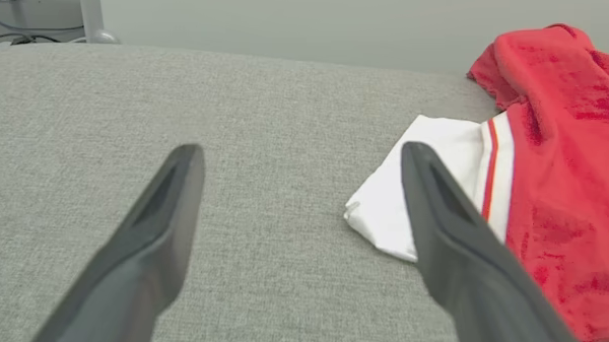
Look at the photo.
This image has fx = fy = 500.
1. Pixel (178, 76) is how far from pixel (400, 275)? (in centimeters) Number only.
22.1
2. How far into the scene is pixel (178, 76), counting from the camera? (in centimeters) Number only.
36.0
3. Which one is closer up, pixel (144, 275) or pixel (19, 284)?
pixel (144, 275)
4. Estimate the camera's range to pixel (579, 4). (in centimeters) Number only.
55.7
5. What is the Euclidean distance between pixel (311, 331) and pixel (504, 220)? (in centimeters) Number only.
10.4
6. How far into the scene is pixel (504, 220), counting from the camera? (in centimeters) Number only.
23.7
